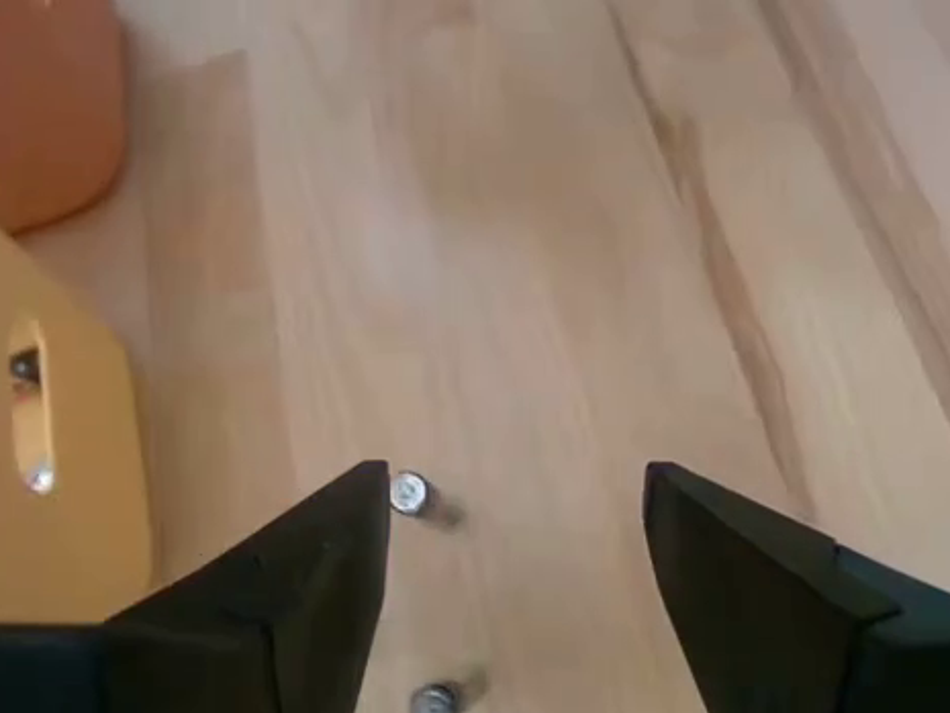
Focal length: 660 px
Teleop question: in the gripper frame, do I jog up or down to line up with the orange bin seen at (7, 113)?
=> Up.
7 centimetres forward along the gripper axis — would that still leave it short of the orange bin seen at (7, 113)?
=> Yes.
